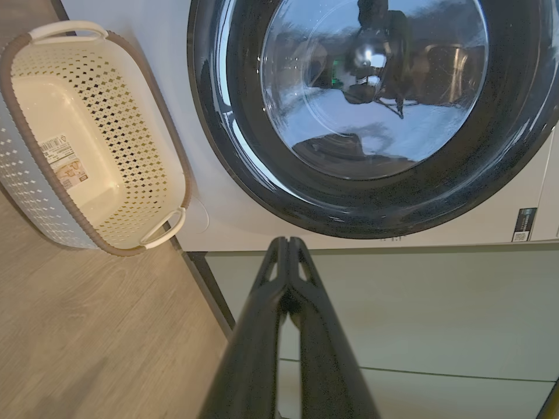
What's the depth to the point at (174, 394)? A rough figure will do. 66 cm
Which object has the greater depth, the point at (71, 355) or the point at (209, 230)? the point at (209, 230)
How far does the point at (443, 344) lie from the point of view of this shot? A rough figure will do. 61 cm
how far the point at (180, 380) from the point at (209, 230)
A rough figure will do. 38 cm
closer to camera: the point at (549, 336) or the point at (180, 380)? the point at (549, 336)
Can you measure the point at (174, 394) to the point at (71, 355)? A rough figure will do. 30 cm
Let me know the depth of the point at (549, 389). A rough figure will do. 58 cm
